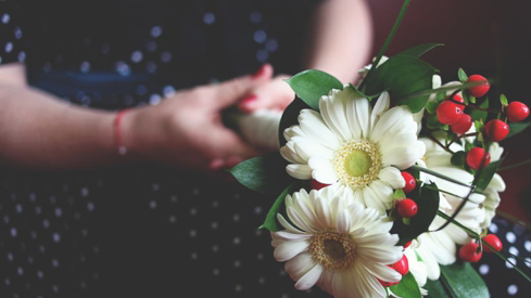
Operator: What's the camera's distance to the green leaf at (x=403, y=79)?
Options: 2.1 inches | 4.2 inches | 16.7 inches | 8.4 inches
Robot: 16.7 inches
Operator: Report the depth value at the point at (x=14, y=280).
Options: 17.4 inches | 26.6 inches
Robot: 26.6 inches
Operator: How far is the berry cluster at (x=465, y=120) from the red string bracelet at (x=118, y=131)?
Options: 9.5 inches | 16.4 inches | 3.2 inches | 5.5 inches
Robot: 16.4 inches
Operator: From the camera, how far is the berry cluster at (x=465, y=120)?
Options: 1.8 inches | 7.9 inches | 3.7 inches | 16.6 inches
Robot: 16.6 inches
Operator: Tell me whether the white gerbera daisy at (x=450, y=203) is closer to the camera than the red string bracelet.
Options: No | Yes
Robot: Yes
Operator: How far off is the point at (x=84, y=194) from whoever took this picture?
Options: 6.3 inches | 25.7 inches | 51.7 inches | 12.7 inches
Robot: 25.7 inches
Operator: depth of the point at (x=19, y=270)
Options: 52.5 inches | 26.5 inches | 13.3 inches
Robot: 26.5 inches
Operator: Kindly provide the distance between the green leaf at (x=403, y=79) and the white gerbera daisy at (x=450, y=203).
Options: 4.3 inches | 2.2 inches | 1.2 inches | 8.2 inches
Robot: 4.3 inches
